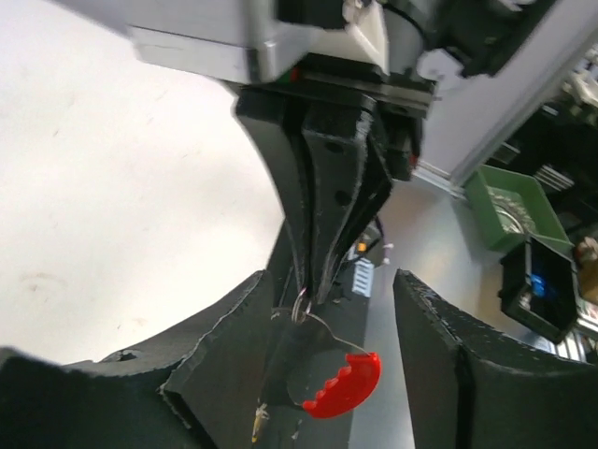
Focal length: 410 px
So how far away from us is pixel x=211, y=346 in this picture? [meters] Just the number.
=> 0.081
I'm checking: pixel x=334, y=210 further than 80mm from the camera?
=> yes
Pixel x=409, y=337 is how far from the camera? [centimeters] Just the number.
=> 11.5
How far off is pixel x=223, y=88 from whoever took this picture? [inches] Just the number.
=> 31.6
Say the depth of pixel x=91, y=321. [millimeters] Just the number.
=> 471
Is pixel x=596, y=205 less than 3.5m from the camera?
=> yes
